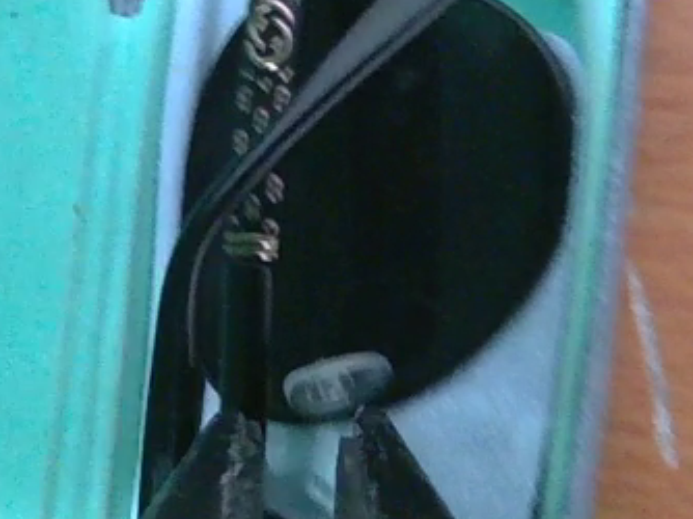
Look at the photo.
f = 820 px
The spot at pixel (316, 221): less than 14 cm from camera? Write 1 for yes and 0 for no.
1

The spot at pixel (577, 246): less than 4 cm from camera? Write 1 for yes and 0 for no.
0

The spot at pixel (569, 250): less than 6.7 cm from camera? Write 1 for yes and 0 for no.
0

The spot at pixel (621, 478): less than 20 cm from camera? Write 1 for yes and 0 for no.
1

